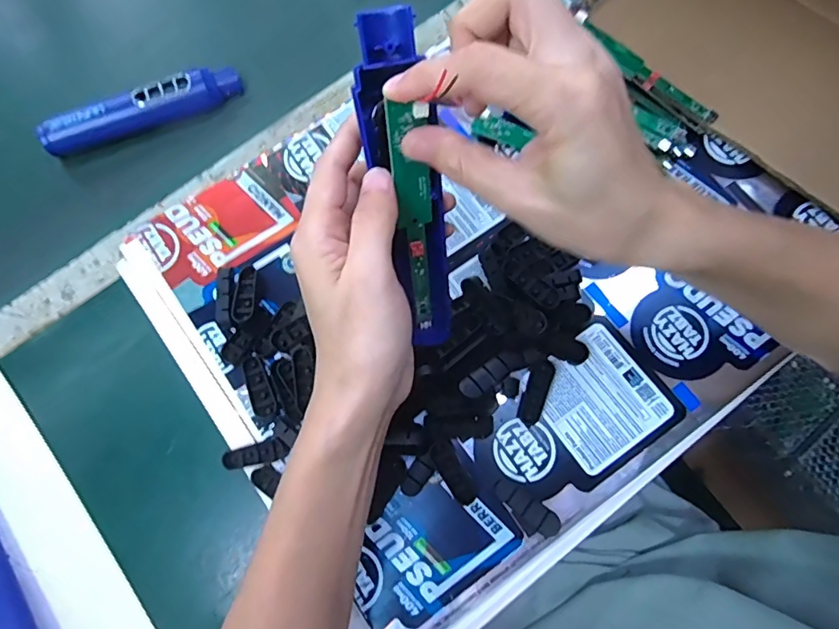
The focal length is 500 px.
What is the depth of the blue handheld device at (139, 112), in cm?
44.5
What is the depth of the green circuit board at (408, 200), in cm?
27.3
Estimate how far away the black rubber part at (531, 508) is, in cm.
34.4
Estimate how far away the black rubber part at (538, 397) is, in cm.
36.4
